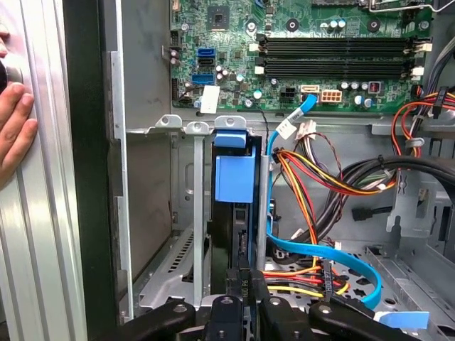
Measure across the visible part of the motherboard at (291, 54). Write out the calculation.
Physical size ≈ 23.3 cm
Edge pixels: (168, 52), (423, 58)
Size in the image = √((423 - 168)² + (58 - 52)²) = 255 px
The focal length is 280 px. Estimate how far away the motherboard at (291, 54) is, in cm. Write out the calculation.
Depth = focal length × physical size / size in the image = 280 × 23.3 / 255 = 25.6 cm
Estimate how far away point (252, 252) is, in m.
0.17
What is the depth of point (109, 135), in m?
0.15
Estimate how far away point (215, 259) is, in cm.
17.2
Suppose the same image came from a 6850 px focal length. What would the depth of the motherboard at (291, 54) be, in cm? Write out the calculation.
Depth = focal length × physical size / size in the image = 6850 × 23.3 / 255 = 625.9 cm
